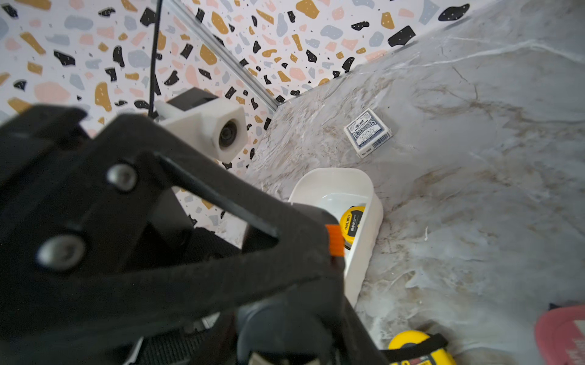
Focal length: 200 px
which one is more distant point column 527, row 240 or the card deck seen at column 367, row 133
the card deck seen at column 367, row 133

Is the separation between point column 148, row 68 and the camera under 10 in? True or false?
false

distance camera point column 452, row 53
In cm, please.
around 36.7 cm

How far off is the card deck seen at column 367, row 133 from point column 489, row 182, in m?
around 0.195 m

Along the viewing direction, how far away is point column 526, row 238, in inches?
around 7.9 in

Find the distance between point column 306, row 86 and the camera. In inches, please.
around 29.9 in

